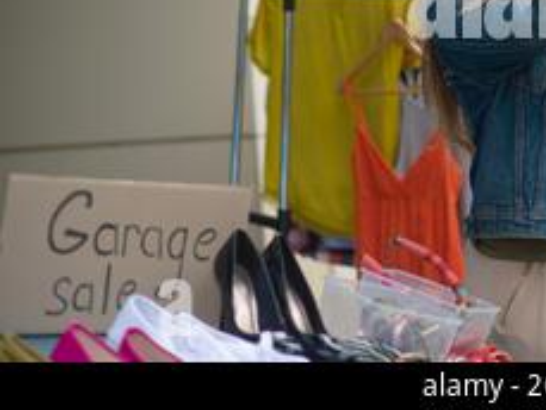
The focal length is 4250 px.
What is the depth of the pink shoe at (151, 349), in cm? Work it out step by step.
Opposite edges: (131, 329), (177, 362)
Real size across the line of sight ≈ 9.1 cm
Apparent size = √((177 − 131)² + (362 − 329)²) = 57 px
Distance = focal length × real size / apparent size = 4250 × 9.1 / 57 = 678.5 cm
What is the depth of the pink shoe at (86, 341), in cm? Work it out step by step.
Opposite edges: (50, 360), (122, 360)
Real size across the line of sight ≈ 11.4 cm
Apparent size = 122 − 50 = 72 px
Distance = focal length × real size / apparent size = 4250 × 11.4 / 72 = 672.9 cm
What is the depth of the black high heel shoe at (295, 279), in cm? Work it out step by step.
Opposite edges: (274, 234), (308, 334)
Real size across the line of sight ≈ 22.2 cm
Apparent size = √((308 − 274)² + (334 − 234)²) = 106 px
Distance = focal length × real size / apparent size = 4250 × 22.2 / 106 = 890.1 cm
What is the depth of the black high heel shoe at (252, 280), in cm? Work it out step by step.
Opposite edges: (229, 237), (257, 338)
Real size across the line of sight ≈ 22.1 cm
Apparent size = √((257 − 229)² + (338 − 237)²) = 105 px
Distance = focal length × real size / apparent size = 4250 × 22.1 / 105 = 894.5 cm
